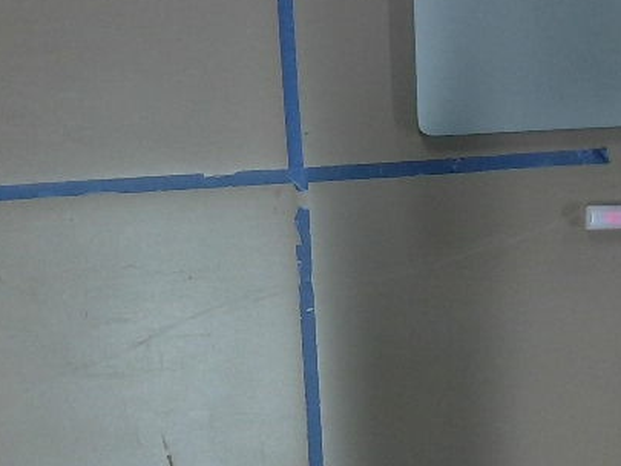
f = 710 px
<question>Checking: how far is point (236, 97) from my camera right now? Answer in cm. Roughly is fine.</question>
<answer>48 cm</answer>
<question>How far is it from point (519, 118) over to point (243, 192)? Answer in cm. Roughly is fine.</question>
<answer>19 cm</answer>
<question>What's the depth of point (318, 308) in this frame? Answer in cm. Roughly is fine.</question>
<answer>49 cm</answer>
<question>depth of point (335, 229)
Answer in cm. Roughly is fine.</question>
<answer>48 cm</answer>
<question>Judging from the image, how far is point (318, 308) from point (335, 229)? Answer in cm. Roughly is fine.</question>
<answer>6 cm</answer>
